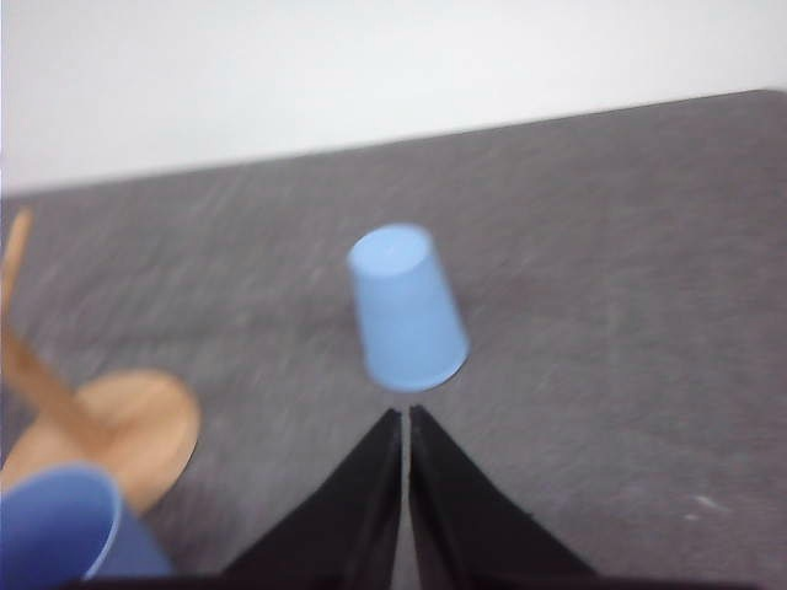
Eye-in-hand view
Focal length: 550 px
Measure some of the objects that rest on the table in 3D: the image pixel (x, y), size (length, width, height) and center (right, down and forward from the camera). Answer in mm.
- light blue cup: [413, 337]; [65, 65, 108]; [10, 16, 409] mm

